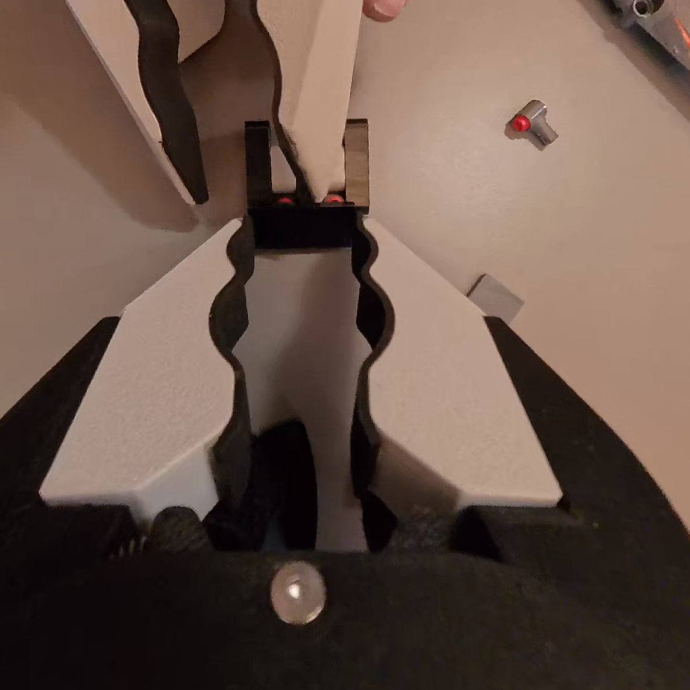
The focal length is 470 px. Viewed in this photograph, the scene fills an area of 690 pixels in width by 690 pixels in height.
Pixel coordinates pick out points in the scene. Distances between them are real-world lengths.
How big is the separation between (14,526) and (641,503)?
80mm

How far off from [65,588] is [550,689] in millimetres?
48

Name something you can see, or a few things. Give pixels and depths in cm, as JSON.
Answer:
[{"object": "grey tile", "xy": [496, 296], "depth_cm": 16.1}, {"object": "red pin", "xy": [533, 123], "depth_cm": 15.8}]

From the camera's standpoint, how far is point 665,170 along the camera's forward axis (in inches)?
6.71

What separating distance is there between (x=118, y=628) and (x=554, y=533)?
51mm

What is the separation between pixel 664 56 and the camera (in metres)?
0.170

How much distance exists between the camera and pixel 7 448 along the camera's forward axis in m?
0.067

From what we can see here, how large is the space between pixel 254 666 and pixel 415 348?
2.10 inches

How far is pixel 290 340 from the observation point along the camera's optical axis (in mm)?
155

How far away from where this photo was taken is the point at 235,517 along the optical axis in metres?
0.152

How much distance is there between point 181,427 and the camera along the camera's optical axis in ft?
0.236

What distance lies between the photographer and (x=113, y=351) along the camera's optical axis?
0.269 feet

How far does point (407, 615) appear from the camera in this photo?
5.4 centimetres

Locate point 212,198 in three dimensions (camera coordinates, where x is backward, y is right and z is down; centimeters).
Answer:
(-15.1, -4.6, -5.1)

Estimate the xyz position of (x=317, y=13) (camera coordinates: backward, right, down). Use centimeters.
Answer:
(-8.9, -0.6, -7.1)
